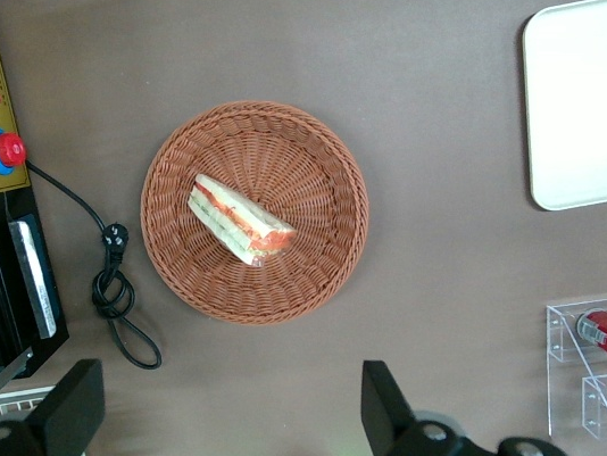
Of the basket at pixel x=267, y=150 and the triangular white-bread sandwich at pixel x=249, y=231, the larger object in real life is the basket.
The way the basket at pixel x=267, y=150 must go, vertically in the frame, to land at the triangular white-bread sandwich is down.
